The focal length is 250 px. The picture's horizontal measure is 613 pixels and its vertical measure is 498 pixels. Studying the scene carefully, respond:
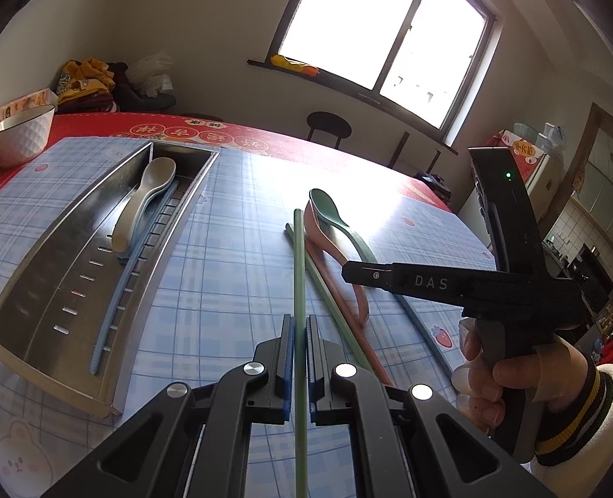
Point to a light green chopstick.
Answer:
(299, 279)

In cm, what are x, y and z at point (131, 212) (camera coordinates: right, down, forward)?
(-13.9, -3.1, 16.2)

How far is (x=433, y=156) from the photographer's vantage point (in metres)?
1.560

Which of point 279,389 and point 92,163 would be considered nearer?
point 279,389

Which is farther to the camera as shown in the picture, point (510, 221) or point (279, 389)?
point (510, 221)

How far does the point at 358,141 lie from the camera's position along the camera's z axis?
54.76 inches

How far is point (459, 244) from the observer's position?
0.457 metres

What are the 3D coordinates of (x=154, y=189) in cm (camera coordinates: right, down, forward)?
(-14.4, -5.8, 20.1)

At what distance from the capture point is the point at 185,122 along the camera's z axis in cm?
46.2

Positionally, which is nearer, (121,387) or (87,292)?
(121,387)

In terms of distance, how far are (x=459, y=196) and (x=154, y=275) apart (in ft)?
7.376

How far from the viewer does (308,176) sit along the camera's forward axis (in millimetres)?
413

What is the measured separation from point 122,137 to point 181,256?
33.1 centimetres

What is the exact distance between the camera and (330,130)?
1219mm

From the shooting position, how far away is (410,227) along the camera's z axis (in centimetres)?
40.8

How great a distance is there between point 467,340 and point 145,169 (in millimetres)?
361

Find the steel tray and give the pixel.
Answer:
(29, 312)

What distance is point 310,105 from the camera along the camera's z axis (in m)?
1.184

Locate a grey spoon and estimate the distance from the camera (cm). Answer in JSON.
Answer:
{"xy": [147, 198], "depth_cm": 18.5}

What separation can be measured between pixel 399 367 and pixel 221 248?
0.180 m

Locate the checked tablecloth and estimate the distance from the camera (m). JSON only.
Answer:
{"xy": [228, 279], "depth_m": 0.185}

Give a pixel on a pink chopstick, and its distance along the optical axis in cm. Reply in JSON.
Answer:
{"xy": [346, 313], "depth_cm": 19.8}
